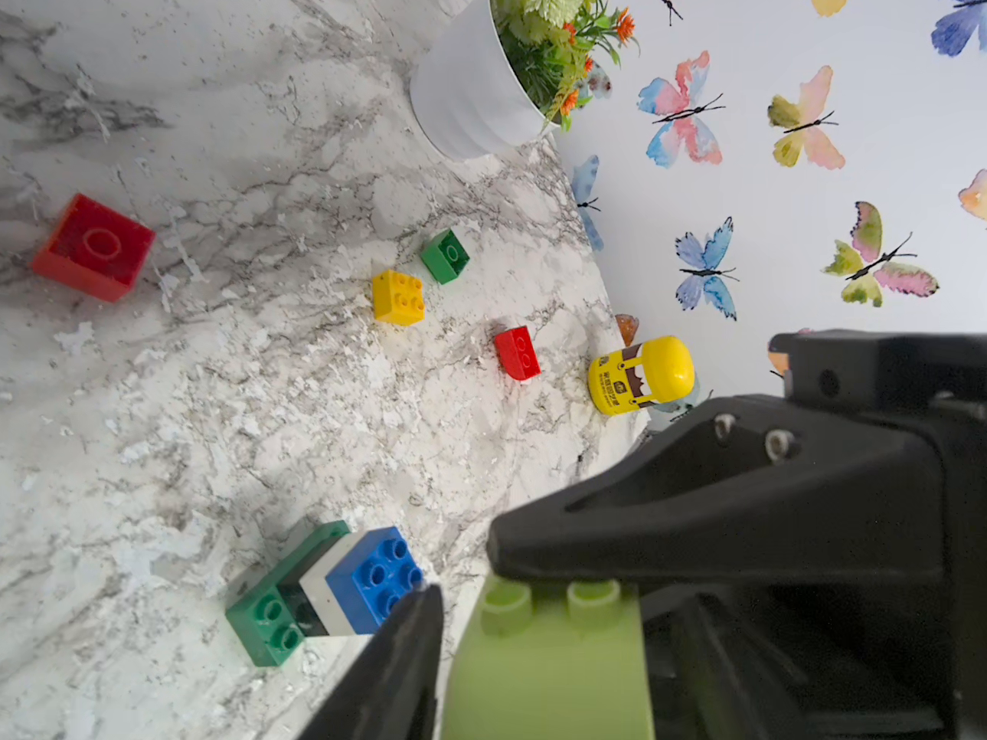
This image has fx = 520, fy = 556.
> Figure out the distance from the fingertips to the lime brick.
About 0.9 in straight-line.
